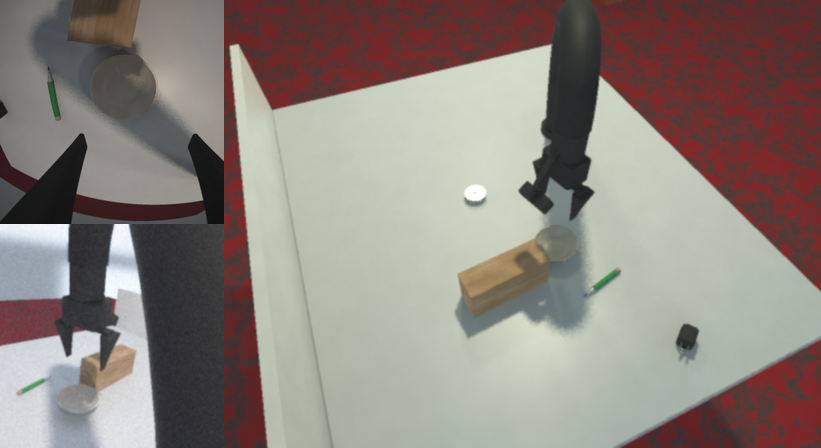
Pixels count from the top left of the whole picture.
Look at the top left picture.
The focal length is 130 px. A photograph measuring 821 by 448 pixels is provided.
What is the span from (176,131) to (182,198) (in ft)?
1.32

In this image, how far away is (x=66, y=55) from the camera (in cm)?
17.8

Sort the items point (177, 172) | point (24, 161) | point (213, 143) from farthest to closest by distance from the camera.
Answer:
point (24, 161), point (177, 172), point (213, 143)

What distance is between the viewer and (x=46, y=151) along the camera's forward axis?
0.29 meters

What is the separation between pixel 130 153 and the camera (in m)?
0.26

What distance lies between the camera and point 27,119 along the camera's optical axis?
250 millimetres

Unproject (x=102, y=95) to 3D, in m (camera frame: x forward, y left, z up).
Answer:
(0.193, 0.015, 0.026)

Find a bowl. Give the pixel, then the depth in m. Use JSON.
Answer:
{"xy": [123, 87], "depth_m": 0.190}

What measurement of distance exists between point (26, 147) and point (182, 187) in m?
0.52

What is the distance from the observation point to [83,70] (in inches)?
7.38

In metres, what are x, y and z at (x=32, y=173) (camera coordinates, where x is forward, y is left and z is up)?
(0.382, 0.318, -0.236)

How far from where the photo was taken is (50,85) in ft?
0.64

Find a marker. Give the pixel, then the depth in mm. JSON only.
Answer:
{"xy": [53, 96], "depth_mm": 203}

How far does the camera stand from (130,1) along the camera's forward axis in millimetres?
76

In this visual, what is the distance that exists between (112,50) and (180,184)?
0.42m

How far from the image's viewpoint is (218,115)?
0.638ft

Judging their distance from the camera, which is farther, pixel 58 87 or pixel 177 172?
pixel 177 172

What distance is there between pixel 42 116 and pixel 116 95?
0.17 m

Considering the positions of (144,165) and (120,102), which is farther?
(144,165)
